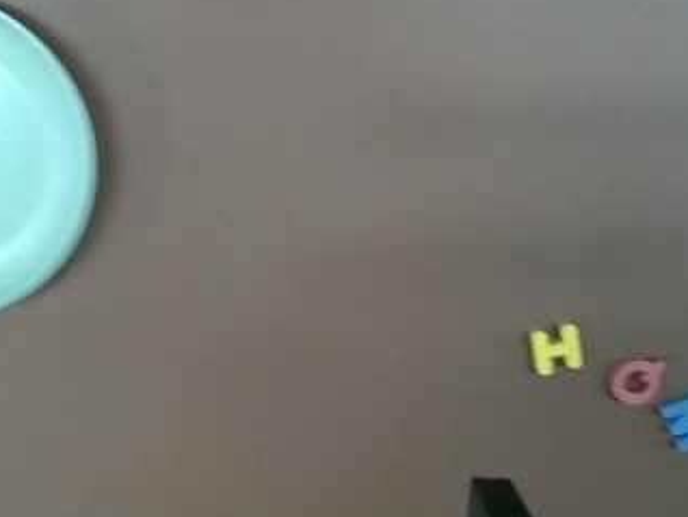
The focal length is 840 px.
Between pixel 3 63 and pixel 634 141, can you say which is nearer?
pixel 3 63

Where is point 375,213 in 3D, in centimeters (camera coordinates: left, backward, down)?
(-1.9, -54.2, -3.0)

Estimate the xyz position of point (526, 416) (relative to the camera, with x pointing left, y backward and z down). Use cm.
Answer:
(-12.5, -59.9, 10.8)

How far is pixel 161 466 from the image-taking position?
0.573m

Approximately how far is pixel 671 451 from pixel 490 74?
0.302 meters

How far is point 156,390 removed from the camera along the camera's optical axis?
55.7 centimetres

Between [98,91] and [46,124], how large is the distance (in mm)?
37

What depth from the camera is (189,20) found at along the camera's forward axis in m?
0.493

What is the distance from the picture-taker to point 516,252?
56.4 cm

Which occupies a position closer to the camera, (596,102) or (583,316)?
(596,102)

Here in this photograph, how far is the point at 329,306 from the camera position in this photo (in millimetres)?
556

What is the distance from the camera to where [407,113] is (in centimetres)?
52.7

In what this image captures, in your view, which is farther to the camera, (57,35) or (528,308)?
(528,308)

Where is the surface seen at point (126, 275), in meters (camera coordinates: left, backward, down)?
(0.140, -0.532, 0.011)

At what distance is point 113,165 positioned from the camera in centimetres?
51.1

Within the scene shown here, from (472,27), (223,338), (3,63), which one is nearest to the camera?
(3,63)

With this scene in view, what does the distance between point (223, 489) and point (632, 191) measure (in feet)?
1.116

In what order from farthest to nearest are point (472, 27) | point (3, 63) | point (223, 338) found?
point (223, 338) > point (472, 27) > point (3, 63)

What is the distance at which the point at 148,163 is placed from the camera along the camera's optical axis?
1.683ft

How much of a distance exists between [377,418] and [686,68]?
305 mm

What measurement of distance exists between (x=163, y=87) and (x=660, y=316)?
1.202 ft

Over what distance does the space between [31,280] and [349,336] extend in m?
0.207

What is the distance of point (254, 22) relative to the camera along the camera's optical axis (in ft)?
1.635
